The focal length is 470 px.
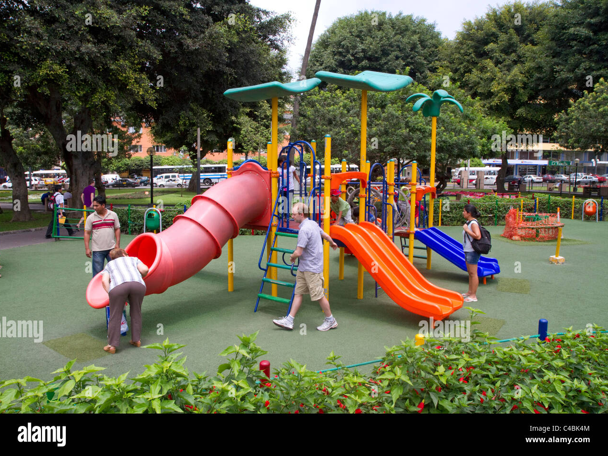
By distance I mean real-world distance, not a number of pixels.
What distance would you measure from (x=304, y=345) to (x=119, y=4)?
14.7 m

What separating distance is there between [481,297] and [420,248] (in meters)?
3.45

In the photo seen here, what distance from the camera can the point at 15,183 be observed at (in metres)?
20.0

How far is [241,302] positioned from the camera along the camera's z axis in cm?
851

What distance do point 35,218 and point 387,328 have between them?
1930 cm

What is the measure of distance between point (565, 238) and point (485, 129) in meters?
9.81

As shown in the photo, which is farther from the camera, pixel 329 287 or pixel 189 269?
pixel 329 287

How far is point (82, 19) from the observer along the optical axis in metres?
14.3

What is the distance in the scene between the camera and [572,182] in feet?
154

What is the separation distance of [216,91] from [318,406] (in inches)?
766

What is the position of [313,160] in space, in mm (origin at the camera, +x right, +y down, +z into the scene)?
(149, -1101, 7742)

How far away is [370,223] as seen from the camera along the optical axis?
28.5 feet

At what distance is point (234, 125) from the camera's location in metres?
22.9

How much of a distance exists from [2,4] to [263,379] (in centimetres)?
1588

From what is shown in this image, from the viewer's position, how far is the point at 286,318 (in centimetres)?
692

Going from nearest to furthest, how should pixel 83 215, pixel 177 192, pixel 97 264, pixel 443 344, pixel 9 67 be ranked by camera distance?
1. pixel 443 344
2. pixel 97 264
3. pixel 9 67
4. pixel 83 215
5. pixel 177 192

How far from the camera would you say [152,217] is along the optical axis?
52.5 ft

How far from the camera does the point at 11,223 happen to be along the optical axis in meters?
19.0

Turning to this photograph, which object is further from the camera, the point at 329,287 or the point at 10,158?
the point at 10,158

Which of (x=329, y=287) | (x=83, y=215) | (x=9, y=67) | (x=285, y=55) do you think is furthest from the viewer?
(x=285, y=55)

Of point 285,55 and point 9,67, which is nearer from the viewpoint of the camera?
point 9,67

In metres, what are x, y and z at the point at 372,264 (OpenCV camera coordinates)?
(1.11, 0.60, 7.59)

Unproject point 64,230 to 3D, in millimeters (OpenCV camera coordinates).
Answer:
(-8459, 93, 16605)
